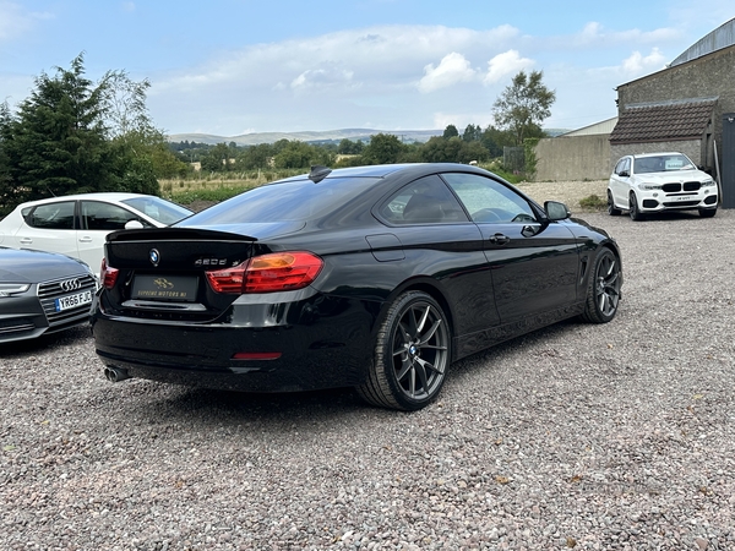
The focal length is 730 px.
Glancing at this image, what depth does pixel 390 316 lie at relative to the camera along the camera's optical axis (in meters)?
4.11

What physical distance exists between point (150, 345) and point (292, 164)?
2856 inches

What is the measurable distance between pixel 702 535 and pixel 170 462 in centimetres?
247

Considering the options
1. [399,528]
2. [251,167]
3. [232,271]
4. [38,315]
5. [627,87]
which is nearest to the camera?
[399,528]

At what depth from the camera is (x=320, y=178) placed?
4992mm

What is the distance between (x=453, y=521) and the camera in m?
2.96

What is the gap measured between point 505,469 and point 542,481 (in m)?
0.20

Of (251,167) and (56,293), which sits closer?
(56,293)

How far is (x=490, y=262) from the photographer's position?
4.93 meters

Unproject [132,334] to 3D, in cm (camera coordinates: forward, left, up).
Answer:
(406, 131, -33)

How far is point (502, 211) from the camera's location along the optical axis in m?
5.45

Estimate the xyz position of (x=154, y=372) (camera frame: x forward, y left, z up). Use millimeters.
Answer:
(4008, 1175, -538)

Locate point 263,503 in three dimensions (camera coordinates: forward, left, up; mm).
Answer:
(3180, 454, -1002)

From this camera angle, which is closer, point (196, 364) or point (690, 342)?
point (196, 364)

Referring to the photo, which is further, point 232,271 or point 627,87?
point 627,87

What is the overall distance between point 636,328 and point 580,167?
35.9m

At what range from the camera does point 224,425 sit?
4.21 metres

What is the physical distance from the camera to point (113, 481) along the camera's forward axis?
11.4 ft

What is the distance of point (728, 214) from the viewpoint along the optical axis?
18.3 metres

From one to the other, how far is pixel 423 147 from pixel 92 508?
70.8m

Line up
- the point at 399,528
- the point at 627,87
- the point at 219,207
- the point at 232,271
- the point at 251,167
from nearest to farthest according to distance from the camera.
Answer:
the point at 399,528 → the point at 232,271 → the point at 219,207 → the point at 627,87 → the point at 251,167

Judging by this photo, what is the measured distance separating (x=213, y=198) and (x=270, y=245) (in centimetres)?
2666

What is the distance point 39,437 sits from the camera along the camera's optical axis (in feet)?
13.5
